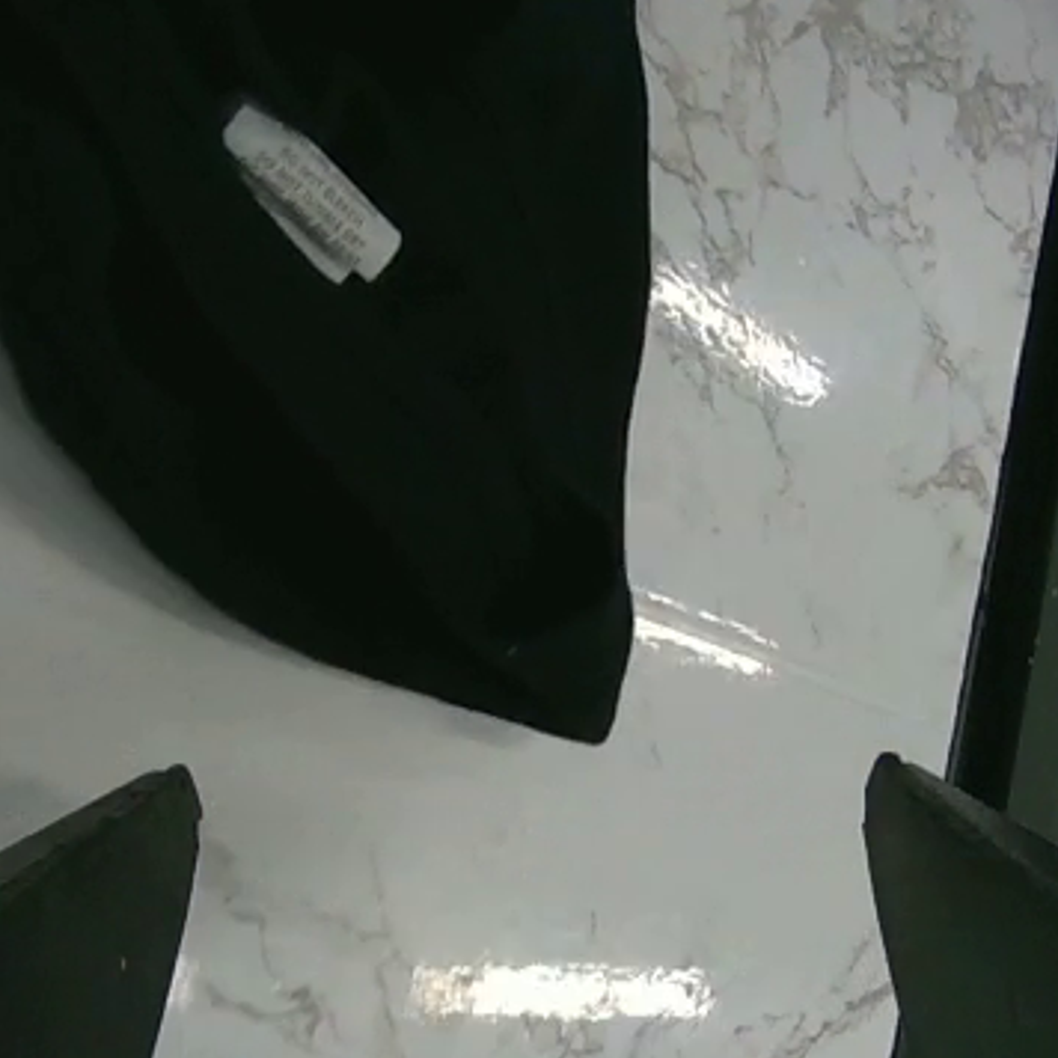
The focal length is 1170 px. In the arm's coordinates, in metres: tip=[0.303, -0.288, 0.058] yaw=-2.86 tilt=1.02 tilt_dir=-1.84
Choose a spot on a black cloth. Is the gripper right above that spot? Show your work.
Black cloth: at (378, 465)
Going straight down, the gripper lands at: (320, 750)
Offset right in the image: about 0.003 m
Offset up in the image: about 0.045 m
Image right, in the arm's axes = (cos(yaw), sin(yaw)) = (cos(-2.86), sin(-2.86)) = (-0.961, -0.278)
Image up, in the arm's axes = (-sin(yaw), cos(yaw)) = (0.278, -0.961)
Move = offset right * image right + offset up * image up = 0.003 * (-0.961, -0.278) + 0.045 * (0.278, -0.961) = (0.010, -0.044) m
Target = tip + move = (0.303, -0.288) + (0.010, -0.044) = (0.313, -0.332) m
Length of the move = sqrt(0.010^2 + (-0.044)^2) = 0.045 m
Lined up (within 0.02 m)? 0.045 >= 0.02, so no
